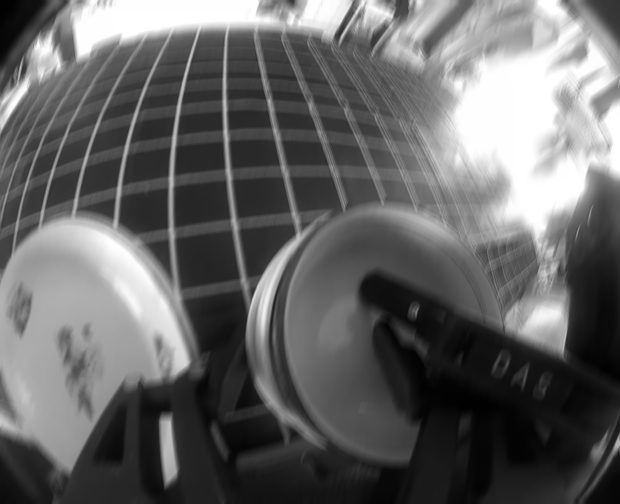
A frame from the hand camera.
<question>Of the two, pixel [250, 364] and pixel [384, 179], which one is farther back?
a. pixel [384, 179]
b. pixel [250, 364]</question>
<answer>a</answer>
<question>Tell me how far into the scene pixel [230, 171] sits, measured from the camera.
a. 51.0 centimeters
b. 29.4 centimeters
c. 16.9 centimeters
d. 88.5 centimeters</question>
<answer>c</answer>
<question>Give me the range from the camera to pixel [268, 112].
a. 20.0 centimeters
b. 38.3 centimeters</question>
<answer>a</answer>
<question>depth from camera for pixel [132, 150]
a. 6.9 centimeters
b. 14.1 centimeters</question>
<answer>b</answer>
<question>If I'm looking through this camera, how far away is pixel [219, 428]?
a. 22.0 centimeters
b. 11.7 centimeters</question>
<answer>b</answer>
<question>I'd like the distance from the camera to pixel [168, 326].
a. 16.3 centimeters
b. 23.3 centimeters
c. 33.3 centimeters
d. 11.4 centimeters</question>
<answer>d</answer>
